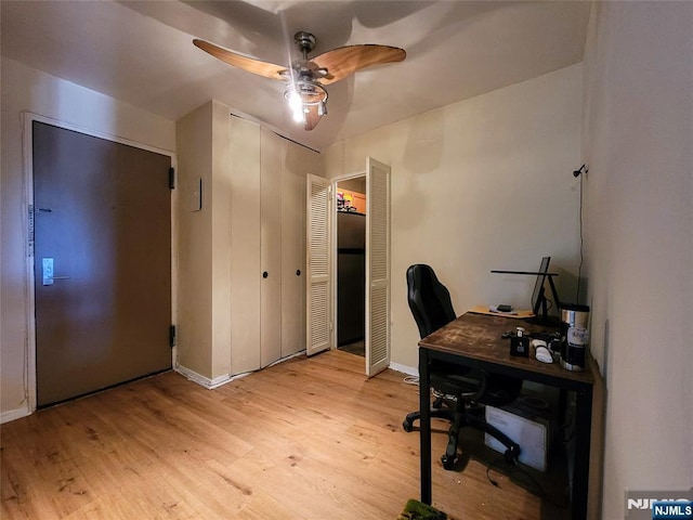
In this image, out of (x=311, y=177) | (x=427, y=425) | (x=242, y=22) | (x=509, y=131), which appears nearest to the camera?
(x=427, y=425)

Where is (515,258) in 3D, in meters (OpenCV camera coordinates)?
(1.37, -0.01, 2.19)

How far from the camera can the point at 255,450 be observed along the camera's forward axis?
1670mm

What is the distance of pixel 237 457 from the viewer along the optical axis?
1608mm

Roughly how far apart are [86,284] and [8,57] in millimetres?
1677

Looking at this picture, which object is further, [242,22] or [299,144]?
[299,144]

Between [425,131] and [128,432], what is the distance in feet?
11.1

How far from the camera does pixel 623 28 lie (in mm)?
856

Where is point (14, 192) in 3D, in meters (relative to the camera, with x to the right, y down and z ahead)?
(-2.39, -0.49, 1.94)

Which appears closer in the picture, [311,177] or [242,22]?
[242,22]

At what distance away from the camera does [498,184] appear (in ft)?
7.39

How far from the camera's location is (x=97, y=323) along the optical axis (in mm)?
2338

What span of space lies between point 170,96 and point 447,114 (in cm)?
248

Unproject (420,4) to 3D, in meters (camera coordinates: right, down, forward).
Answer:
(0.41, -1.39, 1.48)

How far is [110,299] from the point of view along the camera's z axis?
7.89 feet

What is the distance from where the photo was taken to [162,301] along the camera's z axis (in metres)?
2.72

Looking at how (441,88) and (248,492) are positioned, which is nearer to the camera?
(248,492)

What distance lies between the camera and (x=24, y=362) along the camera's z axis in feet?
6.54

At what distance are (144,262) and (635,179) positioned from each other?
3.29 m

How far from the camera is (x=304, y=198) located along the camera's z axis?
11.0 feet

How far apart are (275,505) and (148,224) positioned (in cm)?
255

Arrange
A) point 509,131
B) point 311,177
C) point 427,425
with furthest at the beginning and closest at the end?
point 311,177 → point 509,131 → point 427,425

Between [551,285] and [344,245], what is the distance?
2454 mm
